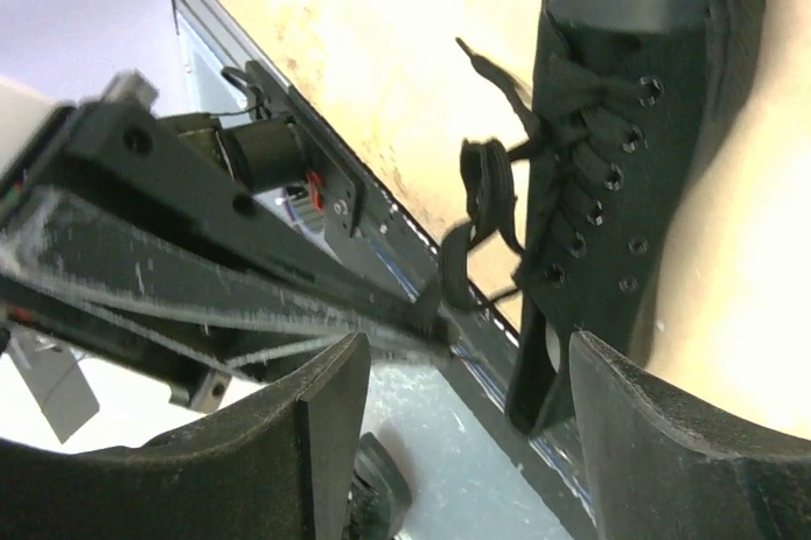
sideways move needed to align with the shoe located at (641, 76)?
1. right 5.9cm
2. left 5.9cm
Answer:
1. right 5.9cm
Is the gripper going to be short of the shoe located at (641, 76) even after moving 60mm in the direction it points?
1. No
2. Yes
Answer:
2. Yes
